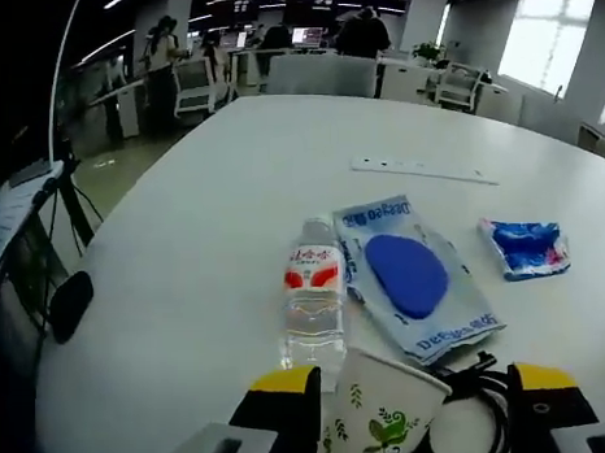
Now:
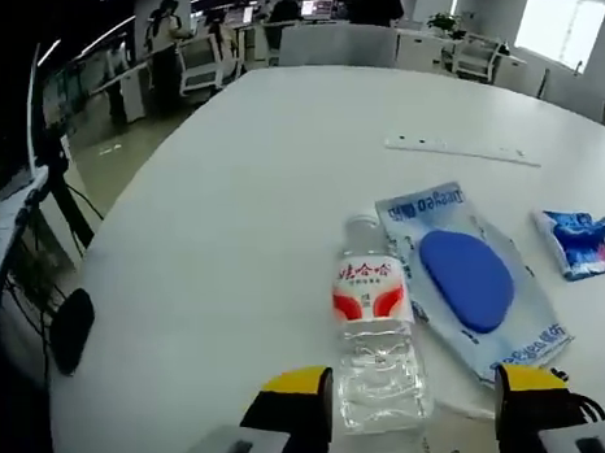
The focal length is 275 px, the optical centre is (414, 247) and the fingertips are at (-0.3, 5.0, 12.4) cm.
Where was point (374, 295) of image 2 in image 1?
[313, 271]
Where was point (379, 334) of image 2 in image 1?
[314, 299]
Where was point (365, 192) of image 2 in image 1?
[327, 205]
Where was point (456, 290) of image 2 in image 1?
[394, 282]
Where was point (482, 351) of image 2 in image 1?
[410, 331]
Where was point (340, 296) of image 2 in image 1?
[288, 273]
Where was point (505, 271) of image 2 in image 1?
[441, 269]
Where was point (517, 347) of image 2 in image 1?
[444, 329]
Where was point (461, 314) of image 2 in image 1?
[397, 302]
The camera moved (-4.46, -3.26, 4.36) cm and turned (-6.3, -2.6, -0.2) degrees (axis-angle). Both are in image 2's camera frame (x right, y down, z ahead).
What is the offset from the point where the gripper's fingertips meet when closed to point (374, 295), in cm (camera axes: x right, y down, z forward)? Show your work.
Same point in image 1: (313, 271)
Lens distortion: small
With the camera's turn undone = (313, 271) rotated by (6.3, 2.6, 0.2) degrees = (327, 240)
Disparity in y = 240 − 295 = -55 px
Pixels from centre = 240 − 247 = -7 px
Depth = (focal length × move down − pixels from centre × move ahead) / disparity = (275 × (-3.26) − (-7) × 4.36) / (-55) = (-896.5 − (-30.52)) / (-55) = -865.98 / (-55) = 15.7 cm
Right of the camera = (x − centre x) × depth / focal length = (374 − 414) × 15.7 / 275 = -2.3 cm
Down from the camera = (y − centre y) × depth / focal length = (295 − 247) × 15.7 / 275 = 2.7 cm
From the fingertips = (right, down, depth) − fingertips = (-2.3, 2.7, 15.7) − (-0.3, 5.0, 12.4) = (-2.0, -2.3, 3.3) cm
Between the fingers? no
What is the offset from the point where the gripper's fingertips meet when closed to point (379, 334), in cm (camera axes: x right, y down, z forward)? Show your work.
Same point in image 1: (314, 299)
Lens distortion: small
With the camera's turn undone = (314, 299) rotated by (6.3, 2.6, 0.2) degrees = (329, 267)
Disparity in y = 267 − 334 = -67 px
Pixels from centre = 267 − 247 = 20 px
Depth = (focal length × move down − pixels from centre × move ahead) / disparity = (275 × (-3.26) − 20 × 4.36) / (-67) = (-896.5 − 87.2) / (-67) = -983.7 / (-67) = 14.7 cm
Right of the camera ≈ -1.9 cm
Down from the camera ≈ 4.8 cm
From the fingertips = (right, down, depth) − fingertips = (-1.9, 4.8, 14.7) − (-0.3, 5.0, 12.4) = (-1.6, -0.2, 2.3) cm
Between the fingers? no
